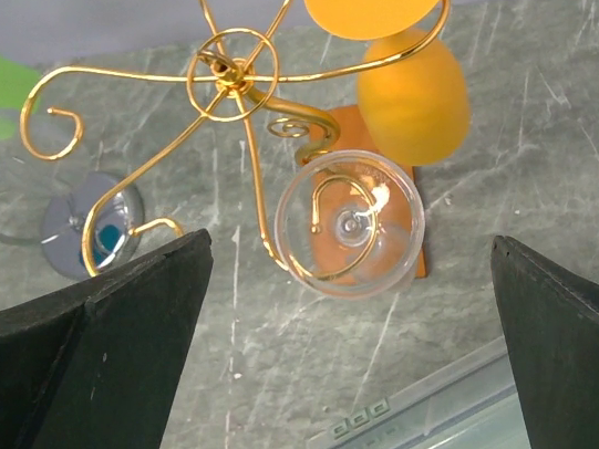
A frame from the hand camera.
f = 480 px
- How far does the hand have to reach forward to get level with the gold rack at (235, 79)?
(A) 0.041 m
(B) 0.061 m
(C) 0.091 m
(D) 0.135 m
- (D)
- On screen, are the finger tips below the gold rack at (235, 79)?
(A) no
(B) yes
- (B)
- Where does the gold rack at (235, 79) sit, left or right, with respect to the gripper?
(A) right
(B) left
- (B)
